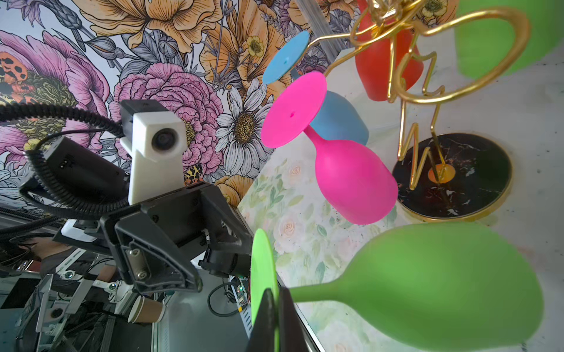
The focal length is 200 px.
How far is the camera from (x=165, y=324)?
76.6 cm

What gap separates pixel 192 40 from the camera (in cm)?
58.6

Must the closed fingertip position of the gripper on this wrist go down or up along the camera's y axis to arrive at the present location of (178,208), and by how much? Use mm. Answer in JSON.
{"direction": "up", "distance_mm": 31}

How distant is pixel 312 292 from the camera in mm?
117

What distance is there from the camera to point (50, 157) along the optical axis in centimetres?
17.5

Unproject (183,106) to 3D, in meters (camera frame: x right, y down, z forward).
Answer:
(-0.299, -0.241, 0.635)

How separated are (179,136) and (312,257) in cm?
38.4

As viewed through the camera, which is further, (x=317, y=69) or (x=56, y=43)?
(x=317, y=69)

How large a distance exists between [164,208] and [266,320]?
147mm

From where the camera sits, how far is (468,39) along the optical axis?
0.217 meters

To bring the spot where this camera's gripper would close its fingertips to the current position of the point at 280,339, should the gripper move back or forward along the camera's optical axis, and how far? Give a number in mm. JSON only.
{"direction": "back", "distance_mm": 28}

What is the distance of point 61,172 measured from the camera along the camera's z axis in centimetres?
17.9

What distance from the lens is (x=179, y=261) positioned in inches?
5.43

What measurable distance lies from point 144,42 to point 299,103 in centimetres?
60.6

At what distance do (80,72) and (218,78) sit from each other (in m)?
0.349

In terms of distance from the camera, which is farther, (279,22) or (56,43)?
(279,22)

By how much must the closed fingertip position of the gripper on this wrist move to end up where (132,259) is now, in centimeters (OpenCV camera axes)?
(-11.4, 0.4, 6.4)

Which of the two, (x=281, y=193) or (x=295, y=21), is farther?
(x=295, y=21)

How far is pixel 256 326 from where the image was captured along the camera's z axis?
6.9 cm

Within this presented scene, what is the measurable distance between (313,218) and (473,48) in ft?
1.241

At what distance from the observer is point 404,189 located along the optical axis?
1.183 ft

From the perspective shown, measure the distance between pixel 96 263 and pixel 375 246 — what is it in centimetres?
88.5

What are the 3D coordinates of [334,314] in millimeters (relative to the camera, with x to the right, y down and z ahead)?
(109, 223, 369)

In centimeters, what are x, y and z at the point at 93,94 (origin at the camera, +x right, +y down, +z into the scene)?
(-49.1, -23.3, 53.0)

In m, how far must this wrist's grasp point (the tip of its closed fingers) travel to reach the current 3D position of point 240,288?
0.527

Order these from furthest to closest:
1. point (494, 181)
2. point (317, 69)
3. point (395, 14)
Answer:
point (317, 69)
point (494, 181)
point (395, 14)

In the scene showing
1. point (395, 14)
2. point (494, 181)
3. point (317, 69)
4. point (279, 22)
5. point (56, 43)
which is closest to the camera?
point (395, 14)
